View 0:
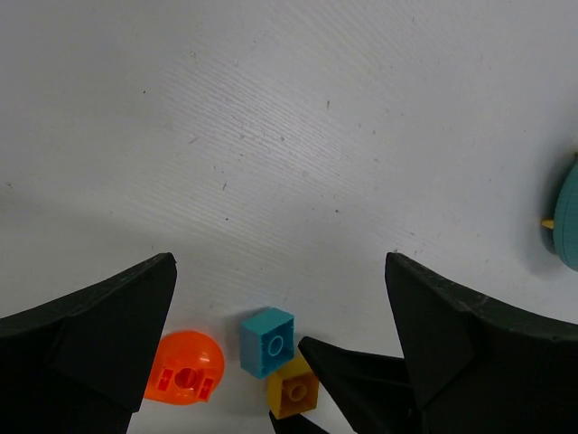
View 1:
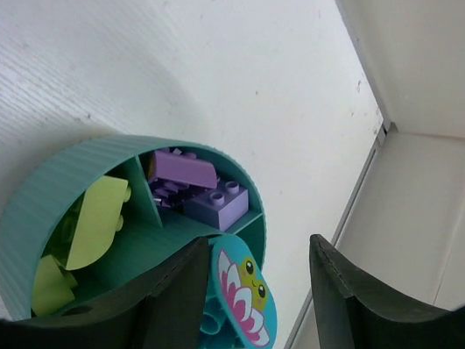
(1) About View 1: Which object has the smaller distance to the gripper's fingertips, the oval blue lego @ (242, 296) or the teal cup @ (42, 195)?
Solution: the oval blue lego
